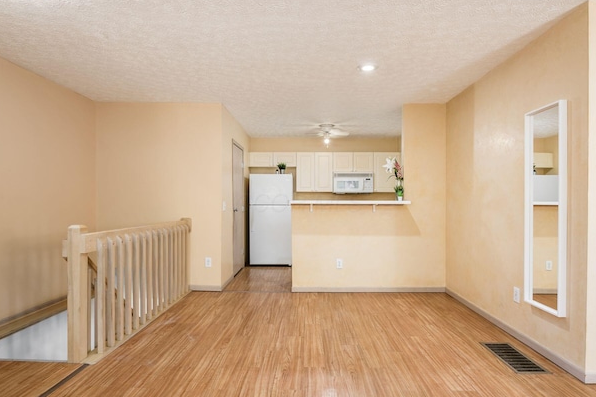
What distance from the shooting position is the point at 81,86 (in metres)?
3.71

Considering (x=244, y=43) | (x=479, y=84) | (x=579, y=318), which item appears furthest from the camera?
(x=479, y=84)

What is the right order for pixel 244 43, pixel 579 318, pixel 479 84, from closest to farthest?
pixel 579 318
pixel 244 43
pixel 479 84

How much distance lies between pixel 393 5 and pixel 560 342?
8.13ft

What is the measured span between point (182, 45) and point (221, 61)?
14.8 inches

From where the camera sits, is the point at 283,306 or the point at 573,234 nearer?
the point at 573,234

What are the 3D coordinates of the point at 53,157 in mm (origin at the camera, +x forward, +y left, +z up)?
(3605, 2568, 429)

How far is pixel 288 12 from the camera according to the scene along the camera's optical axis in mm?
2236

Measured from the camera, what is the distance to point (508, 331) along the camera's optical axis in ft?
9.45

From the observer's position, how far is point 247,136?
20.4 feet

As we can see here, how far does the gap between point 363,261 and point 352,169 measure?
91.5 inches

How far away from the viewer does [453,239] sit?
13.4 feet

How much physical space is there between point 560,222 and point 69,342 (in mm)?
3417

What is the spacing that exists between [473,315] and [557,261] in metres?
1.32

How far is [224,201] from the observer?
447 cm

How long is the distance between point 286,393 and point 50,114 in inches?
141

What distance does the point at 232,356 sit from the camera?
245 centimetres

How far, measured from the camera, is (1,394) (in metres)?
1.96

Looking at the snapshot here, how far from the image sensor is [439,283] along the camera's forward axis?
430 cm

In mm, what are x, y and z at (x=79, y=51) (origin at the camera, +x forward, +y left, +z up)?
(2834, 1798, 1209)

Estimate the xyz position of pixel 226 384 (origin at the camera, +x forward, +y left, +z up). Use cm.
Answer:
(207, 43, -113)

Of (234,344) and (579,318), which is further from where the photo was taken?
(234,344)

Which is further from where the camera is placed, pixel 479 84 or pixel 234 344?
pixel 479 84
